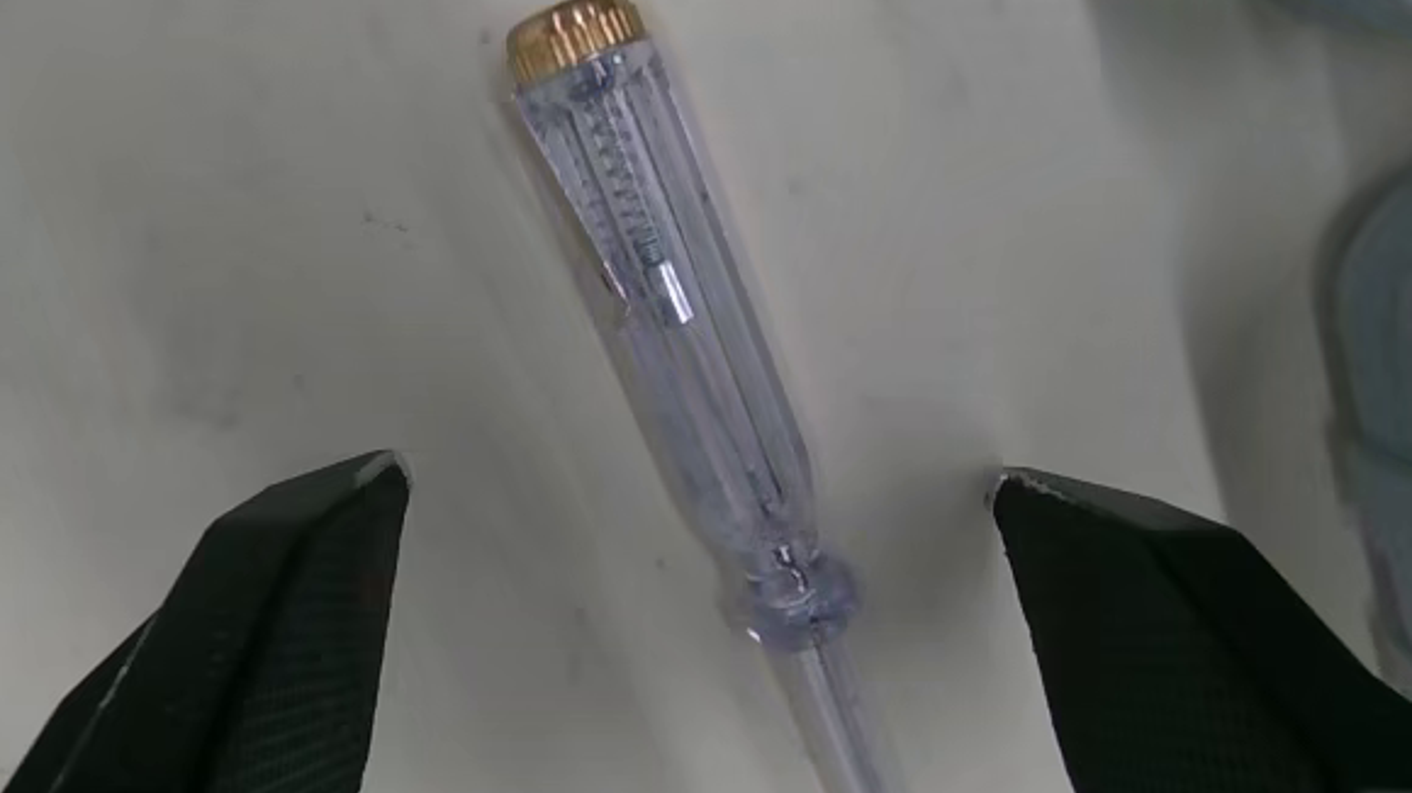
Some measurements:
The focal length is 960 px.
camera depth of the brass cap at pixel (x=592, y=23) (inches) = 3.4
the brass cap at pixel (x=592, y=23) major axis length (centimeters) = 1.3
